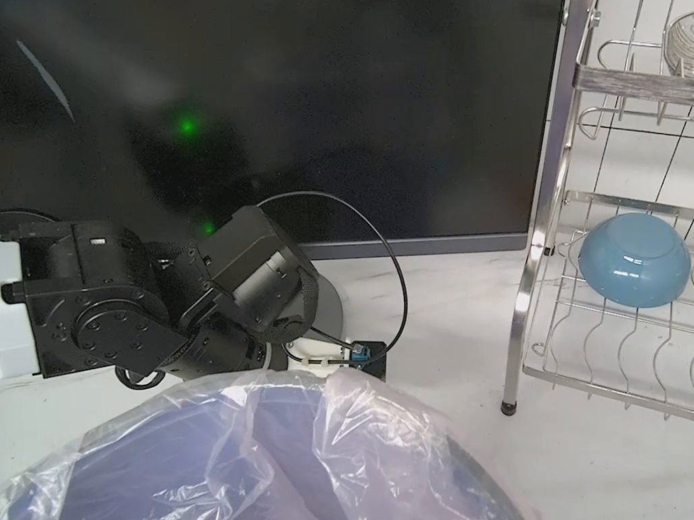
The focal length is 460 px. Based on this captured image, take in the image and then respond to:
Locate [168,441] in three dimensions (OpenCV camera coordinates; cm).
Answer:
(-7.8, 7.7, 21.8)

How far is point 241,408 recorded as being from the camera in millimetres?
215

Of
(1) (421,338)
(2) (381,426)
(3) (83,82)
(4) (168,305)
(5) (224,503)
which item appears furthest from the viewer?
(1) (421,338)

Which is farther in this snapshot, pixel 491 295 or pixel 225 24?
pixel 491 295

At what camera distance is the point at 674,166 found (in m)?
0.503

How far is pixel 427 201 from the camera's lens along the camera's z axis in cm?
39.5

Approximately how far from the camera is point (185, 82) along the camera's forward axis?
1.189 feet

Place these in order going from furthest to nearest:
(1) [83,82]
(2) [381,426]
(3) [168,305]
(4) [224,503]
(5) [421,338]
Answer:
1. (5) [421,338]
2. (1) [83,82]
3. (3) [168,305]
4. (4) [224,503]
5. (2) [381,426]

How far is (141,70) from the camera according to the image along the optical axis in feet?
1.183

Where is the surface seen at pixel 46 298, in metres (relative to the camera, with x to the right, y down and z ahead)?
(-0.142, 0.019, 0.252)

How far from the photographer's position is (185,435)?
0.721ft

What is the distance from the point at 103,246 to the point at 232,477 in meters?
0.139

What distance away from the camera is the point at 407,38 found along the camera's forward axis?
311 millimetres

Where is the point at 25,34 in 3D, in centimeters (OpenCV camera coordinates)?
(-20.3, -13.6, 35.3)

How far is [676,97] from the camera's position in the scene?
19.9 centimetres

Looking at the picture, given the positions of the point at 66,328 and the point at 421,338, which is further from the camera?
the point at 421,338

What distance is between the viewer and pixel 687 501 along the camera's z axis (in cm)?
35.2

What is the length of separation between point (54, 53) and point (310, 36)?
6.86 inches

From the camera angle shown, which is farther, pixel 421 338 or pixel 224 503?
pixel 421 338

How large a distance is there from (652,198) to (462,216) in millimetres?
324

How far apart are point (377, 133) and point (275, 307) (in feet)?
0.480

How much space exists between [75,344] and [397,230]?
0.257 m

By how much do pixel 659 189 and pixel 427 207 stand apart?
1.154ft
